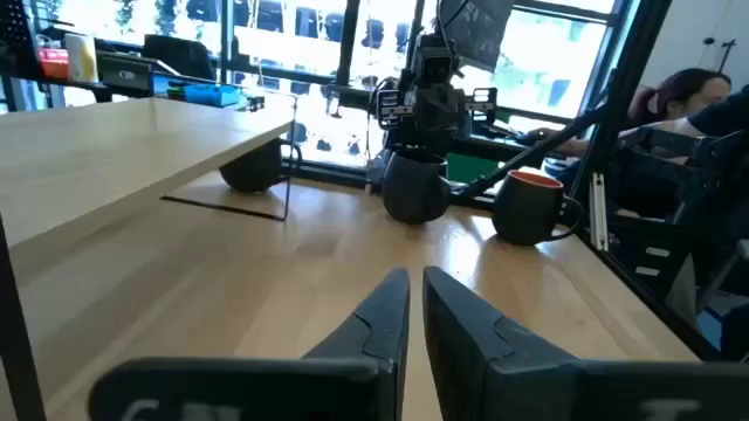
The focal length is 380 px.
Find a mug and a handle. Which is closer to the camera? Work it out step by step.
Mug: pixel (414, 183), depth ≈ 58.7 cm
Handle: pixel (574, 204), depth ≈ 69.3 cm
Depths: 58.7 < 69.3
Closer to the camera: mug
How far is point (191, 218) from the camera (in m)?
0.526
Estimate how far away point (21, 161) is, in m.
0.231
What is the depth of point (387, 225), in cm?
61.6
